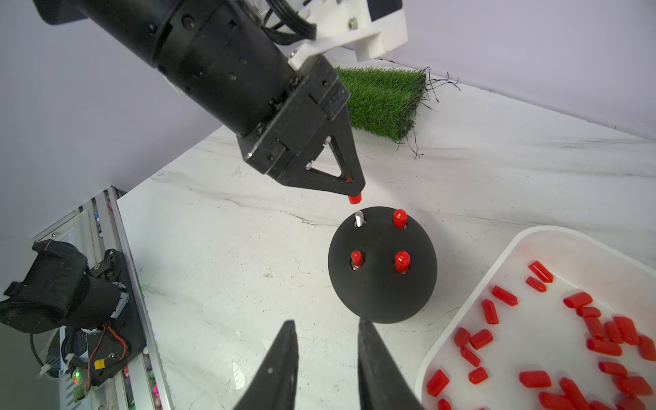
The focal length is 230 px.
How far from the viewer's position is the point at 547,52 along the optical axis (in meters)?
0.39

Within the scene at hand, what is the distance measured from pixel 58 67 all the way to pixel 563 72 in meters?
0.89

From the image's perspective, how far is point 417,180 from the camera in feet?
1.26

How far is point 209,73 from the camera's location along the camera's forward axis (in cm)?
11.9

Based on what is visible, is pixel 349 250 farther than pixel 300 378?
No

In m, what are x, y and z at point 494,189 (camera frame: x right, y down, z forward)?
(0.259, -0.015, 0.349)

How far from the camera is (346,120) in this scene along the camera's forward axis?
151 millimetres

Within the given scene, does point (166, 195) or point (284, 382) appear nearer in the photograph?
point (284, 382)

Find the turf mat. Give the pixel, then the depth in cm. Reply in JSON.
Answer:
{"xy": [383, 99], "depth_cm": 42.2}

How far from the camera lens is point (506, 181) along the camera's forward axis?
351mm

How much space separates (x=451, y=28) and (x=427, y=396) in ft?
1.94

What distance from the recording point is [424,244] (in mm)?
224

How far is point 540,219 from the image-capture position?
31.2 centimetres

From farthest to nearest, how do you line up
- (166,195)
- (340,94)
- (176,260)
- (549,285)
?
(166,195) → (176,260) → (549,285) → (340,94)

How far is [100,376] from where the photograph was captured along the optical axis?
0.31 m

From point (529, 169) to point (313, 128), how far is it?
1.292 ft

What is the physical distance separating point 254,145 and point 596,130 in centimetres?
53.8

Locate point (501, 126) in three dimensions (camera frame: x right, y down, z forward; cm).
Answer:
(31.6, -12.1, 40.8)
